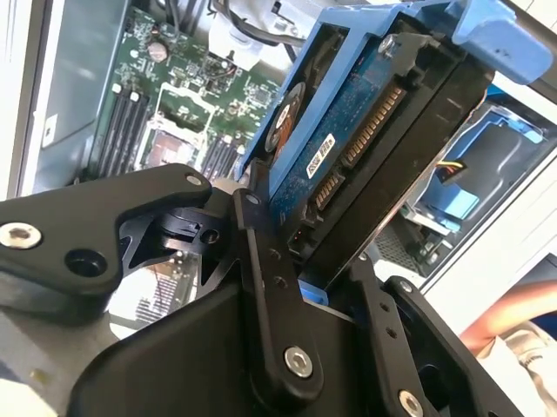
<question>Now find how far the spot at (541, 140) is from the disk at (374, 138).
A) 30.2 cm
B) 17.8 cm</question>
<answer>A</answer>
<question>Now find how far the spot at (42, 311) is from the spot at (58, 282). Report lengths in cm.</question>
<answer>0.7 cm</answer>
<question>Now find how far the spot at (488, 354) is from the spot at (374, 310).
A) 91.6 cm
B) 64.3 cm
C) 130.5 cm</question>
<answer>A</answer>
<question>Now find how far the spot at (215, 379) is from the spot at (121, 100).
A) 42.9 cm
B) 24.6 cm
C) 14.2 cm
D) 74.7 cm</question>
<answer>A</answer>
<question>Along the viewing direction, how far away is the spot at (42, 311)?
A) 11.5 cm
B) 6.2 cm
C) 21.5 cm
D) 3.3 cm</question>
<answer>B</answer>
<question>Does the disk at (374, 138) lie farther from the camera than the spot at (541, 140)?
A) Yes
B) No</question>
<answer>B</answer>
